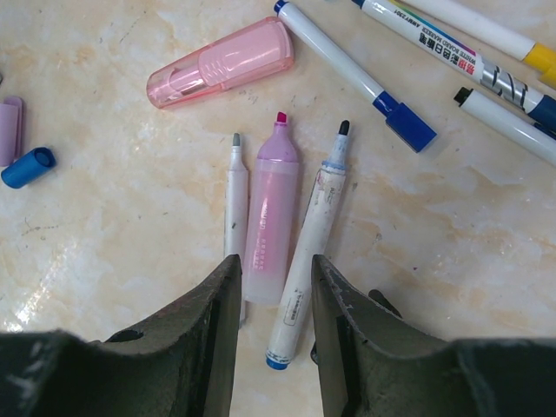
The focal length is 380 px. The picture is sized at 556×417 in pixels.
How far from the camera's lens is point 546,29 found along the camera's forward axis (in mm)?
168

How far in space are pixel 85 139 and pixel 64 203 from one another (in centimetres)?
4.6

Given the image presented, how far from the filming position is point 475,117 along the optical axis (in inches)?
7.06

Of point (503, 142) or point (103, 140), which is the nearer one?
point (503, 142)

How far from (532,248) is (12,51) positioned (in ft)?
1.07

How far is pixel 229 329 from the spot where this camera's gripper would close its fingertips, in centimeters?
4.6

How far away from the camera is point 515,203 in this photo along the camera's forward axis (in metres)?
0.18

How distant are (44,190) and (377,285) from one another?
8.71 inches

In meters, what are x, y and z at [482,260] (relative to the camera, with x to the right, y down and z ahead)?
(0.103, 0.026, 0.186)

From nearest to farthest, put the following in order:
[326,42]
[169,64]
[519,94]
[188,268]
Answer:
[519,94] → [326,42] → [169,64] → [188,268]

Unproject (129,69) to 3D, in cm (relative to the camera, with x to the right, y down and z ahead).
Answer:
(-8.9, -8.3, 22.6)

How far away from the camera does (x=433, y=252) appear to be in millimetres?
192

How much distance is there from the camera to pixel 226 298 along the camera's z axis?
10.1 cm

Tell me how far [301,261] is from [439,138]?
0.306 feet

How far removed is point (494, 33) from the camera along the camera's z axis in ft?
0.55

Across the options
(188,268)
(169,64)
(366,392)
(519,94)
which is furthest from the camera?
(188,268)

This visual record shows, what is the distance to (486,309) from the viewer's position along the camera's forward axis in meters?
0.19

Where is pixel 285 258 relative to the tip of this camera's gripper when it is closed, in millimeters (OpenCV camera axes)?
(4, 5, 53)

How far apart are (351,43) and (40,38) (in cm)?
19.5

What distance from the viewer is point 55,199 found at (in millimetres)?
250

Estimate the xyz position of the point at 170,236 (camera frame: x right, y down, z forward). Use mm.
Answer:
(-65, 17, 231)

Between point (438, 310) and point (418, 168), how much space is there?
0.247 ft

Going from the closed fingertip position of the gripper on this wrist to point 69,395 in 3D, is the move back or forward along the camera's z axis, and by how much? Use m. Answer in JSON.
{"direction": "back", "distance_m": 0.115}

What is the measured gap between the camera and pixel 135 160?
0.758 feet

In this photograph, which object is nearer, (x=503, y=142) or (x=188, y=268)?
(x=503, y=142)

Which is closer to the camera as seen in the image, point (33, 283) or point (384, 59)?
point (384, 59)

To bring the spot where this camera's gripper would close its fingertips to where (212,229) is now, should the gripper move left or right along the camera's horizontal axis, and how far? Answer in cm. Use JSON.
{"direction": "left", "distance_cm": 3.8}
